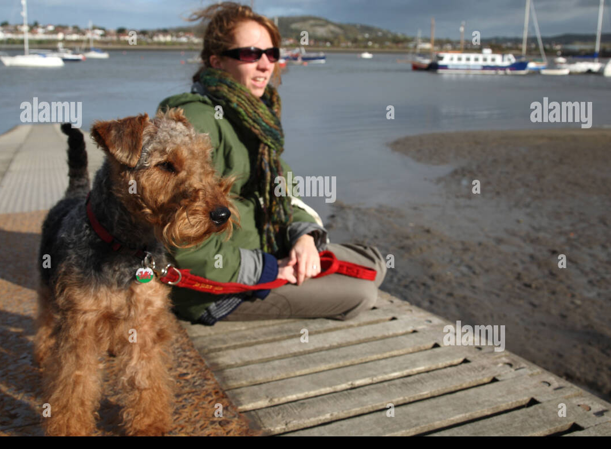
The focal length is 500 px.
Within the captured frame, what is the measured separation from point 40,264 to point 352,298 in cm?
220

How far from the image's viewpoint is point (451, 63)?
69005 mm

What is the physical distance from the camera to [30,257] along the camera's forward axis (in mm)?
5217

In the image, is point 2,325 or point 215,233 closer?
point 215,233

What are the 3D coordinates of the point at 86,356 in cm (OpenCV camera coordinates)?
(-111, 67, 256)

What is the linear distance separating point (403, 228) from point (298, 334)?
4.93 m

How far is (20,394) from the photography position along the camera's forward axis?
2.95 meters

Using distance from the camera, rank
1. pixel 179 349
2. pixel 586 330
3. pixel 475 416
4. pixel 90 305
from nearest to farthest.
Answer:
pixel 90 305
pixel 475 416
pixel 179 349
pixel 586 330

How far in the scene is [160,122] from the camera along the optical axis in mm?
2569

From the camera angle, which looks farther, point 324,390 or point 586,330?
point 586,330

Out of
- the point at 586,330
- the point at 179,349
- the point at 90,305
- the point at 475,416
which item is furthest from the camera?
the point at 586,330

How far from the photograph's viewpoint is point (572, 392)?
121 inches

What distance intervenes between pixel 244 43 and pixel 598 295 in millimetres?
4987

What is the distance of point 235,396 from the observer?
9.77 feet

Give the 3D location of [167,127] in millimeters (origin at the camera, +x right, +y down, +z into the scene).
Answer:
(-697, -487, 2521)

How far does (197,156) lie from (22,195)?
6.37 m

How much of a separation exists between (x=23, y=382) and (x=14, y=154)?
975 cm

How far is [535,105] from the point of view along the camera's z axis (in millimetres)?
28858

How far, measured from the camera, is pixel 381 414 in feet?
9.39

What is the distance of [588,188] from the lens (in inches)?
428

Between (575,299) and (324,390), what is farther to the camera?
(575,299)

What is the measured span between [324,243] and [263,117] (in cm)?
106

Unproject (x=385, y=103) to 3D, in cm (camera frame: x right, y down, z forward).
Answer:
(468, -708, 2916)
